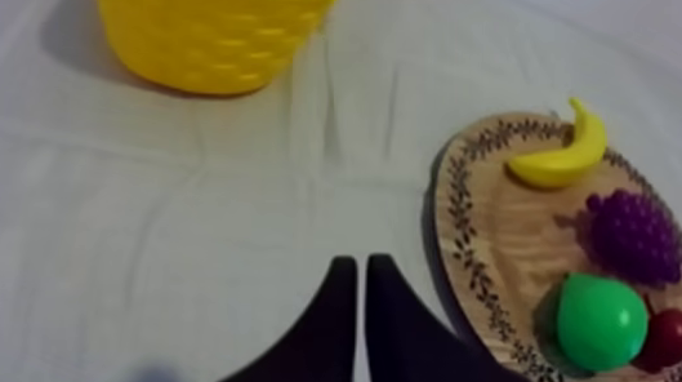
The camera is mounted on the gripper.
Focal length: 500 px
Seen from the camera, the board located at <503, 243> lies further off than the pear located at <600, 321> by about 0.087 m.
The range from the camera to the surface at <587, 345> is 0.294 m.
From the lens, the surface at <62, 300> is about 0.257 m away.
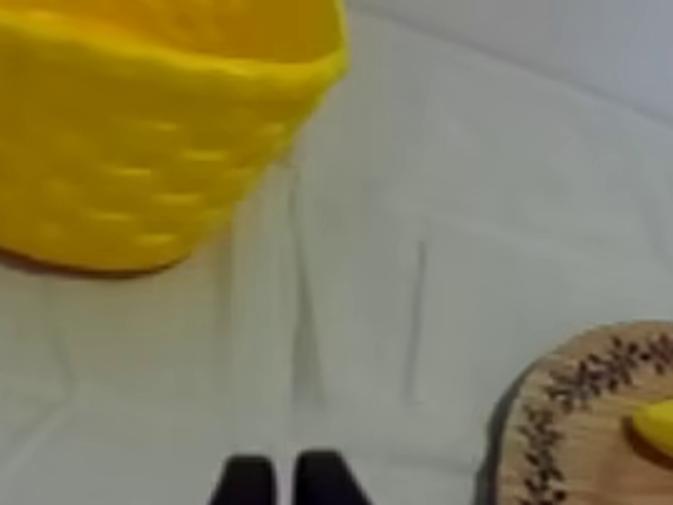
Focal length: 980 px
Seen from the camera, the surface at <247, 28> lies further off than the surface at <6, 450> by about 0.174 m.
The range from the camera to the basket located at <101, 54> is 0.314 m.
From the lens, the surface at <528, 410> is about 0.428 m away.
